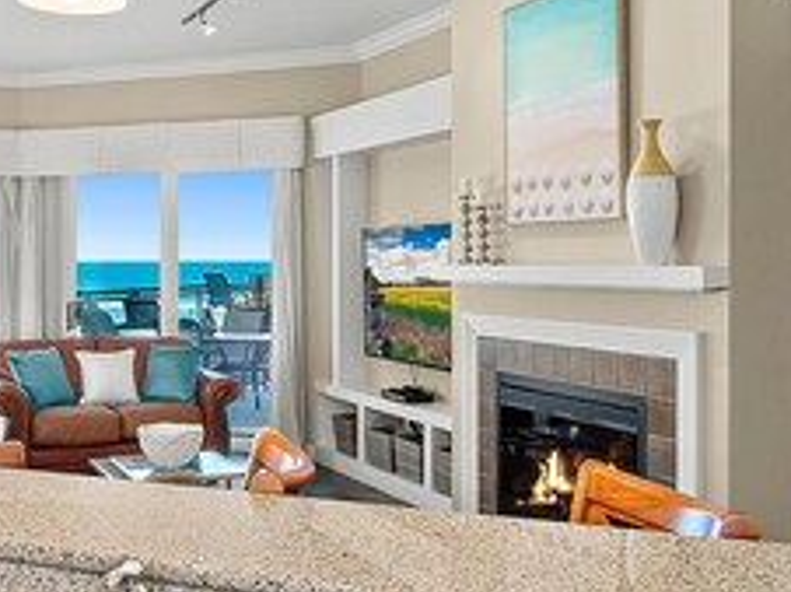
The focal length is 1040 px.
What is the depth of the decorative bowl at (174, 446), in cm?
520.1
